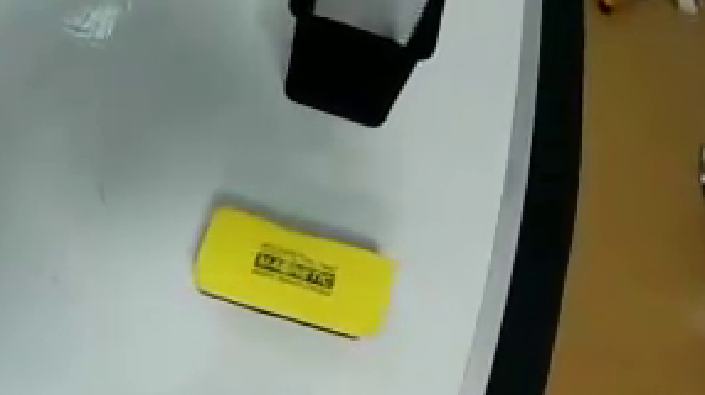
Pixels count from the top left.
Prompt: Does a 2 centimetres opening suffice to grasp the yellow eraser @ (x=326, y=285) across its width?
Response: Nope.

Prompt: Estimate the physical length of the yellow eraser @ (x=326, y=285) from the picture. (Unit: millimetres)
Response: around 111 millimetres

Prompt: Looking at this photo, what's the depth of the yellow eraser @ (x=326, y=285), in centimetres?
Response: The camera is 28.7 centimetres from the yellow eraser @ (x=326, y=285).

